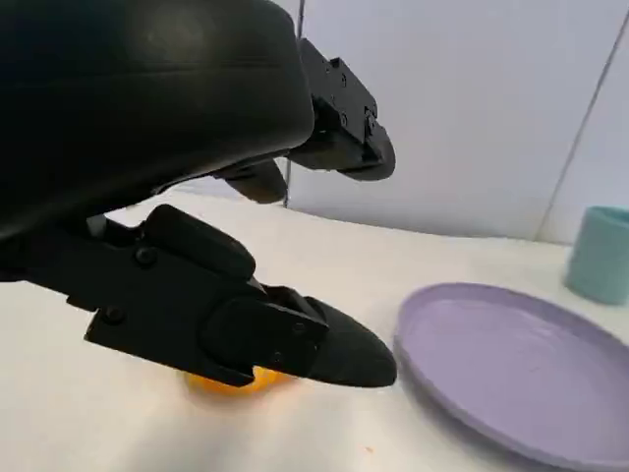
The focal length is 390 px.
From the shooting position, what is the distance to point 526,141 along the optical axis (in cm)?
50.9

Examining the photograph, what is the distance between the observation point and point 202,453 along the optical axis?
0.21 meters

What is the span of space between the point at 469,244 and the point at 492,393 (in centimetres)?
28.8

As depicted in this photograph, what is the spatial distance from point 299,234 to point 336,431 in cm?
29.4

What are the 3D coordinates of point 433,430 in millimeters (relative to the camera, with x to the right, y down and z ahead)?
(72, 123, 243)

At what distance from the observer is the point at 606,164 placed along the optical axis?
1.655 ft

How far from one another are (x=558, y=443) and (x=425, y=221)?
0.37m

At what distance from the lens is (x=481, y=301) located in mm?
370

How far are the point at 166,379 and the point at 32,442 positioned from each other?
0.248 feet

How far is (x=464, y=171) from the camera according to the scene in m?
0.54

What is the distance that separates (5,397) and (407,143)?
0.49m

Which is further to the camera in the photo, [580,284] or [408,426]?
[580,284]

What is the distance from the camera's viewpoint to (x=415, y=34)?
0.48 metres

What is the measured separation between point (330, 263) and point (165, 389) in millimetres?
231

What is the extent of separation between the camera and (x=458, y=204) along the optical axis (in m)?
0.56

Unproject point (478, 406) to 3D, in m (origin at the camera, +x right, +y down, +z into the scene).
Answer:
(0.107, 0.115, 0.260)

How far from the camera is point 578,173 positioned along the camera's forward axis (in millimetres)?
516

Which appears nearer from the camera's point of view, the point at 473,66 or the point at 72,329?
the point at 72,329

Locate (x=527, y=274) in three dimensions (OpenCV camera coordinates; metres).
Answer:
(0.249, 0.045, 0.461)

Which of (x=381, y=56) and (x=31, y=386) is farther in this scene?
(x=381, y=56)

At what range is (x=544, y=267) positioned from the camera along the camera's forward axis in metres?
0.48
